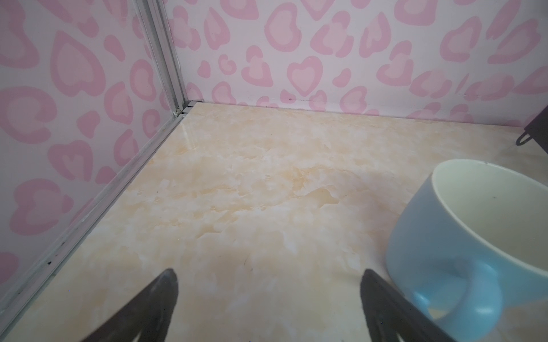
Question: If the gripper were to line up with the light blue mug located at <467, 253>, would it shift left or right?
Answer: right

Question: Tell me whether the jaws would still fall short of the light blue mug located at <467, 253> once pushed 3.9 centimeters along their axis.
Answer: no

